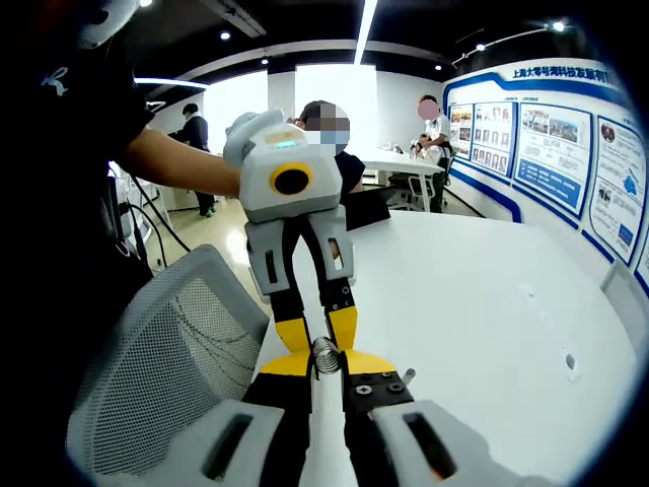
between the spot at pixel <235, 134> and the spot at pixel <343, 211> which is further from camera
The spot at pixel <343, 211>

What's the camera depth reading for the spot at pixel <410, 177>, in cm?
216.3 cm

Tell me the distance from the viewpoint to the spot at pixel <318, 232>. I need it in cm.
16.8 cm

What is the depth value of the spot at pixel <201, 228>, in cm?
255.5 cm

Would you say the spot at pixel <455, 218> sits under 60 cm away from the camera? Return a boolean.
False

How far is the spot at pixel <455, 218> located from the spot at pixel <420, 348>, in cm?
62.1 cm

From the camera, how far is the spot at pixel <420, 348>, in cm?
28.2 cm

